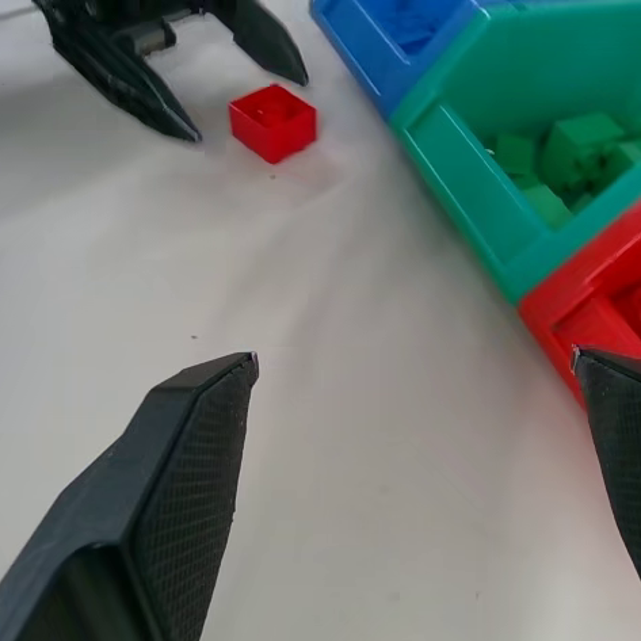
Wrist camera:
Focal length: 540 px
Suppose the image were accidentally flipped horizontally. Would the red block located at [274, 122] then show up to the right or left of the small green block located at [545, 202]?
Right
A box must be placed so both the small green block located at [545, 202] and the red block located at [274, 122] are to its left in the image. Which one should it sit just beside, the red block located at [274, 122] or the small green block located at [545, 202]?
The small green block
